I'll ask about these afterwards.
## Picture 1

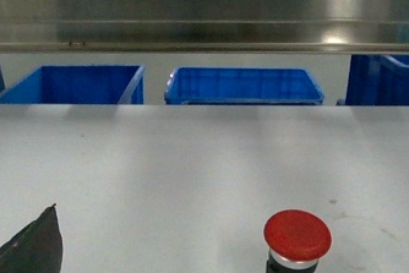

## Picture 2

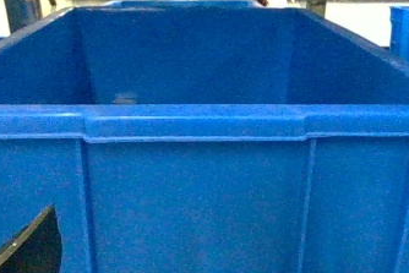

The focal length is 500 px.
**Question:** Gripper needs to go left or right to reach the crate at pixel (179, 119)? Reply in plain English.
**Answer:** Left, judging by the image.

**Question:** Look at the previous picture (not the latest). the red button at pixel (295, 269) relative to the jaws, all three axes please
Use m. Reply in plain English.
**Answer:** It's 0.039 metres right, 0.143 metres down and 0.127 metres forward.

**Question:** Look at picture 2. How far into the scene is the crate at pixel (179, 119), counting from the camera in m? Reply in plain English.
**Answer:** Maybe 0.268 metres.

